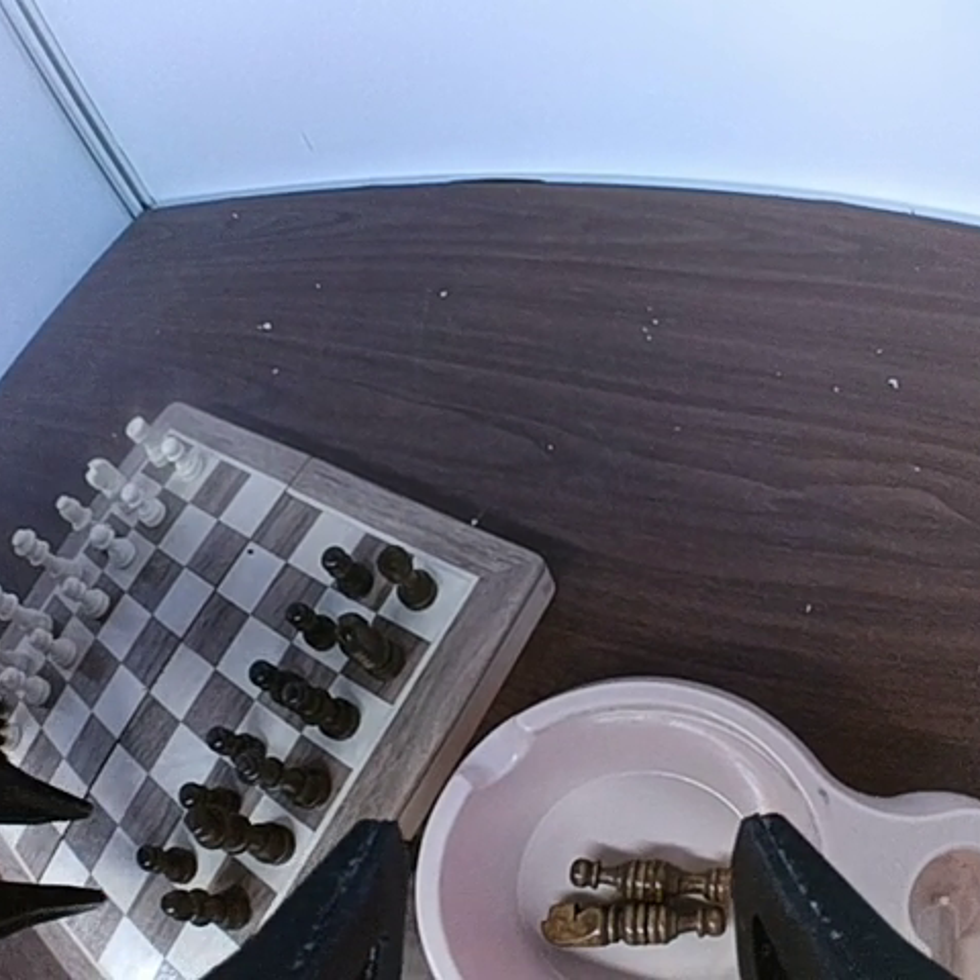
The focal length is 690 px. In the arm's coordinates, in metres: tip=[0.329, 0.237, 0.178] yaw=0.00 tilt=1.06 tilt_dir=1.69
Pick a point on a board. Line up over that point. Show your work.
Board: pixel (162, 672)
Where the gripper would land: (662, 892)
Error right in the image ~ -0.227 m
Error up in the image ~ 0.088 m
Image right, in the arm's axes = (cos(yaw), sin(yaw)) = (cos(0.00), sin(0.00)) = (1.000, 0.000)
Image up, in the arm's axes = (-sin(yaw), cos(yaw)) = (0.000, 1.000)
Move = error right * image right + error up * image up = -0.227 * (1.000, 0.000) + 0.088 * (0.000, 1.000) = (-0.227, 0.088) m
Goal = tip + move = (0.329, 0.237) + (-0.227, 0.088) = (0.102, 0.325) m
Length of the move = sqrt((-0.227)**2 + 0.088**2) = 0.243 m
Lined up before the move (within 0.02 m)? 0.243 >= 0.02, so no
